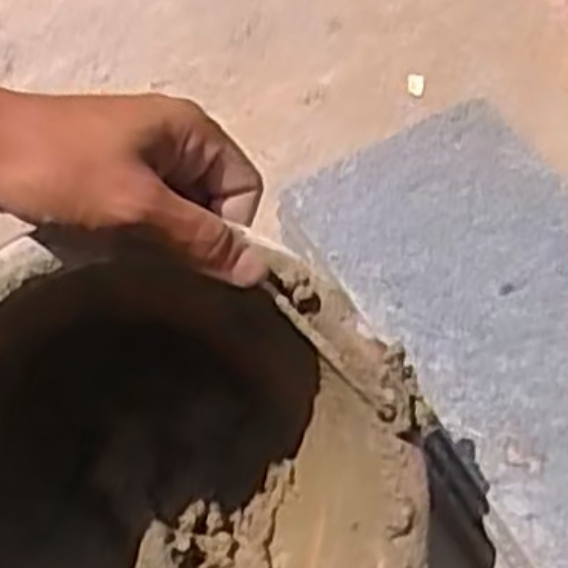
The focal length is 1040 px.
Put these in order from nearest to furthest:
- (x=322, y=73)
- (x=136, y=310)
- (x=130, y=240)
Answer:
(x=130, y=240)
(x=136, y=310)
(x=322, y=73)

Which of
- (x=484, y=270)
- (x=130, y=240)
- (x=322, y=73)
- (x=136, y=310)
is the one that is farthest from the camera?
(x=322, y=73)

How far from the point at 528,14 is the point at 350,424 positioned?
534 mm

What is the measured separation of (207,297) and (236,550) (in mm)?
143

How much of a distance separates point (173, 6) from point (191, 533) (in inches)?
20.98

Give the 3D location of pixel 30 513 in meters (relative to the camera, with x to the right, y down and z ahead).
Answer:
(-0.124, 0.111, 0.515)

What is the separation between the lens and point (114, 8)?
3.039 ft

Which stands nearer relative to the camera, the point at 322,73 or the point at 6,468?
the point at 6,468

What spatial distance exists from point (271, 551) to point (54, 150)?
0.861 feet

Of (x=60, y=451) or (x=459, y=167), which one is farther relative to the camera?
(x=459, y=167)

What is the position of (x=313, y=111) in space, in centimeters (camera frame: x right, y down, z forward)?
(2.4, -13.9, 82.9)

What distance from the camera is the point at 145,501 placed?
54.0cm

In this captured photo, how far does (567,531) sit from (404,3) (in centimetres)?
53.2

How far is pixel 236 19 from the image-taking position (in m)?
0.907

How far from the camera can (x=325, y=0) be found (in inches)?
35.11

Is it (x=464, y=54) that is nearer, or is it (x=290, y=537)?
(x=290, y=537)

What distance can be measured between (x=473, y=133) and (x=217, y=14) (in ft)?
1.144

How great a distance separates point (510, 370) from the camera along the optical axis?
0.559 meters

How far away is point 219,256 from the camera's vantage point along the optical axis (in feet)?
1.410

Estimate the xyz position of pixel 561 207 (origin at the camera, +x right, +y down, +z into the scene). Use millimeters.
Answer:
(164, -46, 614)

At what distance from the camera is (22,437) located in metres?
0.526

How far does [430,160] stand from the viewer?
25.64 inches

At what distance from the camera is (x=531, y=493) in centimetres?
52.2
